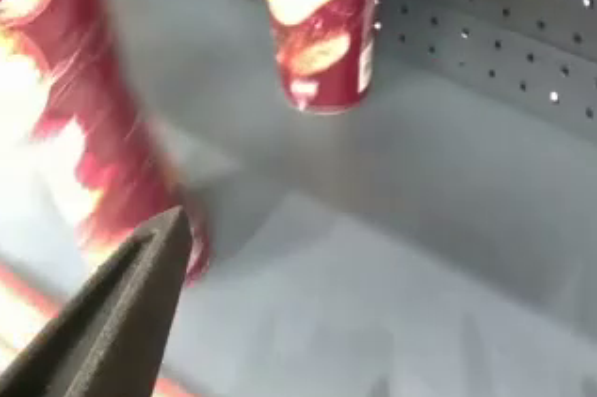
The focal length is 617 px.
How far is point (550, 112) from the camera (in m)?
0.437
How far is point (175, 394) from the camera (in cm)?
33.2
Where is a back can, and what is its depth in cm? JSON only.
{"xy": [318, 6], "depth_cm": 38.0}
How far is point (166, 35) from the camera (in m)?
0.537
